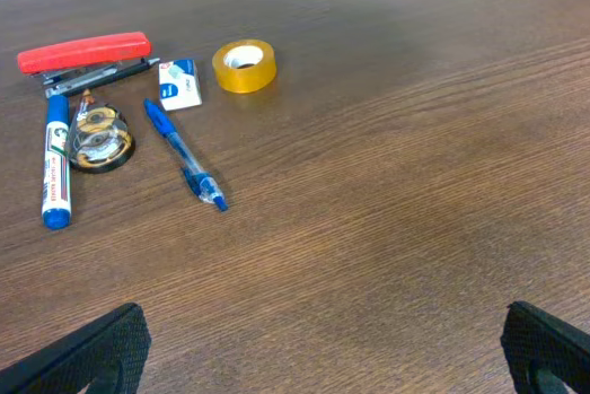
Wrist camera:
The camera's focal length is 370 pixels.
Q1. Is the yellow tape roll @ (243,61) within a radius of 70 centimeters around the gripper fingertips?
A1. Yes

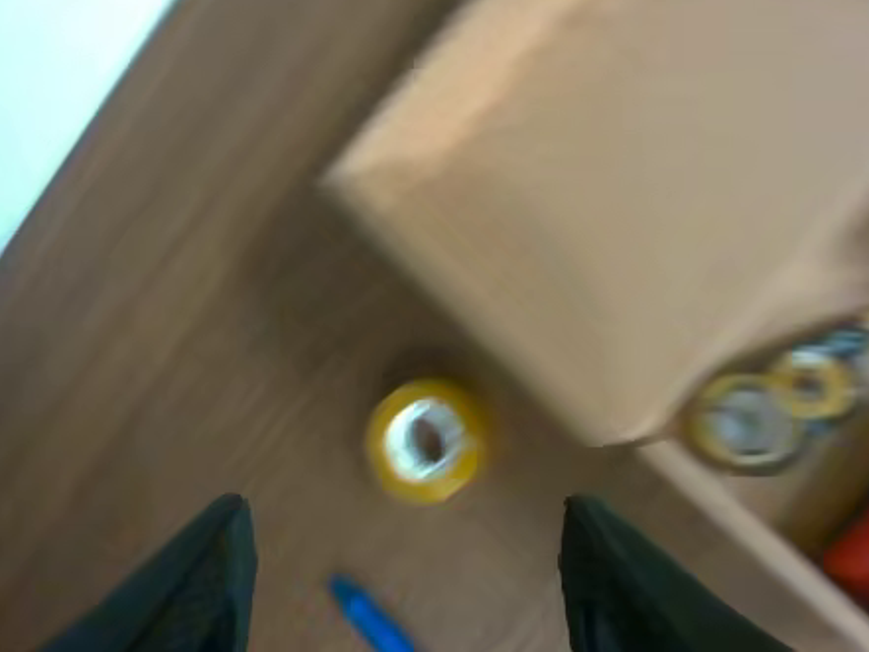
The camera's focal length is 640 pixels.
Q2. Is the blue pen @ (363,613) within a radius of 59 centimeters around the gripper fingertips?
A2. Yes

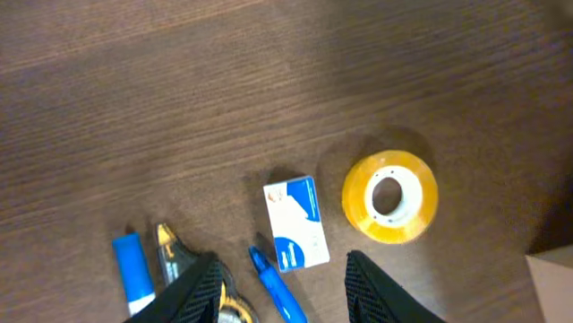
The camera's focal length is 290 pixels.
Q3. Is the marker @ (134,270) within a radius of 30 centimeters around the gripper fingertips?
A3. Yes

